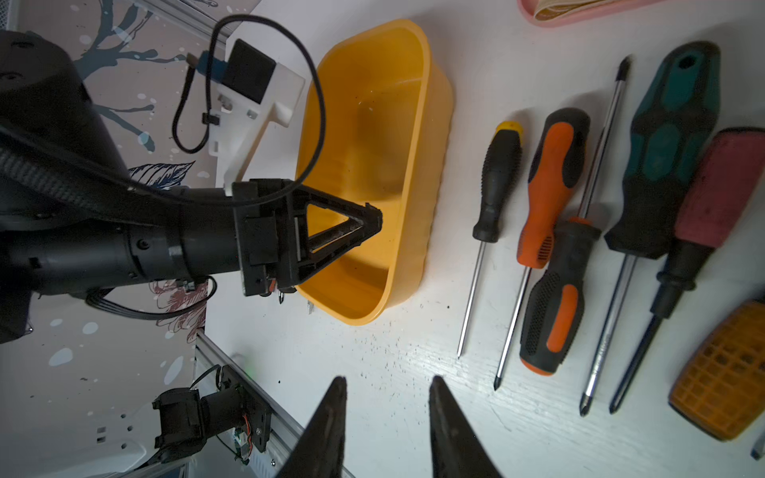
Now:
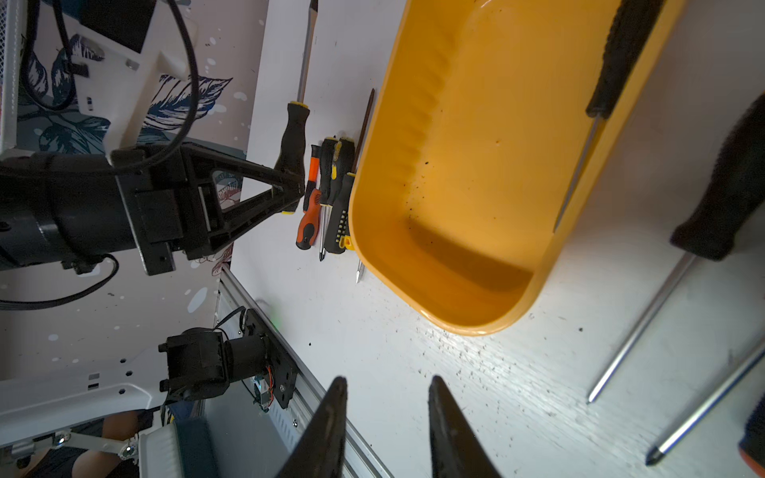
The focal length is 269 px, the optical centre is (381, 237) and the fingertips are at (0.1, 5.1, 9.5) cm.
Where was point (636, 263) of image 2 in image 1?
[464, 254]
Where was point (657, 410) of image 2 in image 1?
[494, 349]
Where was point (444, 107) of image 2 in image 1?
[350, 168]
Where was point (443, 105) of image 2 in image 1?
[349, 167]
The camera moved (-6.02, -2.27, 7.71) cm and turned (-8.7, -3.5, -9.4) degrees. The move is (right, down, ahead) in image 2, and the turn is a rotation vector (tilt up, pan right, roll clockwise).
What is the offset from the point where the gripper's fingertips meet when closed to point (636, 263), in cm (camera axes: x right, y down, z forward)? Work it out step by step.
Match in image 1: (464, 254)
Lens distortion: small
With the camera's turn undone = (464, 254) rotated by (8.7, 3.5, 9.4) degrees = (482, 228)
Shift in x = 482 - 636 = -154 px
Pixels from centre = 482 - 381 = 101 px
Depth = (focal length * move right - pixels from centre * move ahead) / shift = (269 * (-6.02) - 101 * 7.71) / (-154) = (-1619.38 - 778.71) / (-154) = -2398.09 / (-154) = 15.6 cm
Right of the camera = (x - centre x) * depth / focal length = (636 - 381) * 15.6 / 269 = 14.8 cm
Down from the camera = (y - centre y) * depth / focal length = (263 - 237) * 15.6 / 269 = 1.5 cm
Offset = (right, down, depth) - fingertips = (14.8, 1.5, 15.6) - (0.1, 5.1, 9.5) = (14.7, -3.6, 6.1) cm
Between the fingers? no
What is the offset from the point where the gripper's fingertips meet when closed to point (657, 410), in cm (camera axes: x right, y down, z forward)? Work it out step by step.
Match in image 1: (494, 349)
Lens distortion: small
With the camera's turn undone = (494, 349) rotated by (8.7, 3.5, 9.4) degrees = (491, 323)
Shift in x = 491 - 657 = -166 px
Pixels from centre = 491 - 381 = 110 px
Depth = (focal length * move right - pixels from centre * move ahead) / shift = (269 * (-6.02) - 110 * 7.71) / (-166) = (-1619.38 - 848.1) / (-166) = -2467.48 / (-166) = 14.9 cm
Right of the camera ~ 15.3 cm
Down from the camera ~ 9.0 cm
Offset = (right, down, depth) - fingertips = (15.3, 9.0, 14.9) - (0.1, 5.1, 9.5) = (15.2, 3.9, 5.4) cm
Between the fingers? no
